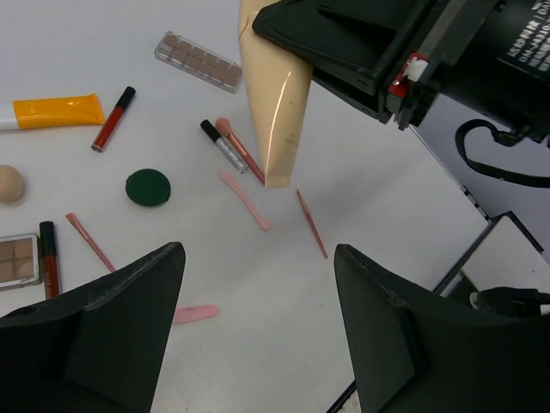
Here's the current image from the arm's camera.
If the image were flipped top to bottom before planning, on which side, right or left, would the palette at <176, 51> appear?
1: right
2: left
2
To push the palette at <176, 51> toward the beige tube at <278, 77>, which side of the palette at <176, 51> does my hand go on, right or left, from the camera's view?
1: left
2: right
1
Suppose one were moved onto the camera's line of sight to the other, both keeping their distances. Which of the palette at <176, 51> or the beige tube at <278, 77> would do the blocking?
1: the beige tube
2: the palette
1
